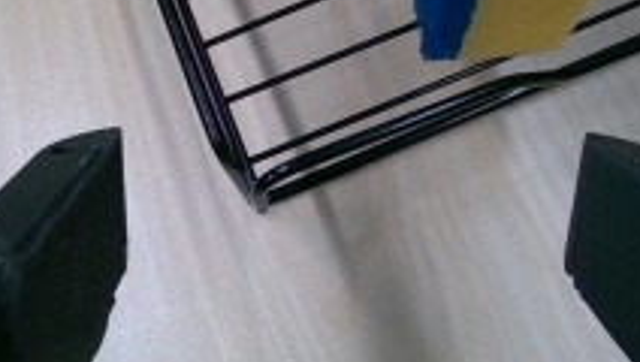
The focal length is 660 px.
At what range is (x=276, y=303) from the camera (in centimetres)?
18.3

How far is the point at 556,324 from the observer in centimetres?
17.5

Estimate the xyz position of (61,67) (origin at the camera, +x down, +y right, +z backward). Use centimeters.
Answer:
(-3.8, -8.7, -21.3)

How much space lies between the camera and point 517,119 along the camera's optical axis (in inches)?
7.61

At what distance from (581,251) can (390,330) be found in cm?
8.3

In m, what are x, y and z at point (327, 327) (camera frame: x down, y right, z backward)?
(0.039, 0.002, -0.179)

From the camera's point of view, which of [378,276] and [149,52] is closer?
[378,276]

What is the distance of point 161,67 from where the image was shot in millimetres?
209

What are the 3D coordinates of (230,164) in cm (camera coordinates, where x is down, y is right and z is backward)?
(-0.4, -2.1, -15.5)

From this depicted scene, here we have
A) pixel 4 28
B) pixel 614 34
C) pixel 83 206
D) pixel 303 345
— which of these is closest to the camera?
pixel 83 206

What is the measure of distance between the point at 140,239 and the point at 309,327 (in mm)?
55

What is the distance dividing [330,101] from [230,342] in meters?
0.07

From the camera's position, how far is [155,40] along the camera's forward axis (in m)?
0.21

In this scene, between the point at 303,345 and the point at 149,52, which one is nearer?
the point at 303,345

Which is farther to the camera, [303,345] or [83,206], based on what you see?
[303,345]

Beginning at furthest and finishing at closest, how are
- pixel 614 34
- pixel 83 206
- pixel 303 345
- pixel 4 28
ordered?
pixel 4 28
pixel 614 34
pixel 303 345
pixel 83 206

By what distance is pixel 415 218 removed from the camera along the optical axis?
18.7 cm

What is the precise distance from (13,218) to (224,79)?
13.9cm

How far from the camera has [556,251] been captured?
0.18 meters

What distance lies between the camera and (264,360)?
0.584 ft

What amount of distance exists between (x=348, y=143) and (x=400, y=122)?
1.6 cm

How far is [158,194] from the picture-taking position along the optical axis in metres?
0.20

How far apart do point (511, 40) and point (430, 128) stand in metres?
0.05
